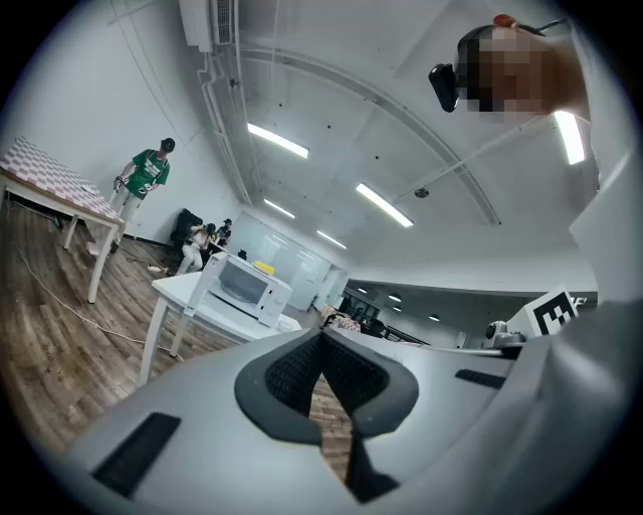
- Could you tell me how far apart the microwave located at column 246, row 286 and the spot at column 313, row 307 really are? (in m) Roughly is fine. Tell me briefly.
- Around 5.3 metres, point to point.
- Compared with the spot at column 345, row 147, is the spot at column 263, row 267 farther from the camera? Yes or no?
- no
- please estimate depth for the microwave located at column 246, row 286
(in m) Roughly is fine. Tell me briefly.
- It's about 1.0 metres away.
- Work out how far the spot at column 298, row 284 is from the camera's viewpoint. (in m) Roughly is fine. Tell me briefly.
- That's 5.9 metres.
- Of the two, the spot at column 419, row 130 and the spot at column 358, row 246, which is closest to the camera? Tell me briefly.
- The spot at column 419, row 130 is nearer the lens.
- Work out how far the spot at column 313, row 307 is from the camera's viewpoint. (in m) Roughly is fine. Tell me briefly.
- Estimated at 5.9 metres.
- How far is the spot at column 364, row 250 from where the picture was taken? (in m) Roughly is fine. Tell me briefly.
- Somewhere near 6.4 metres.
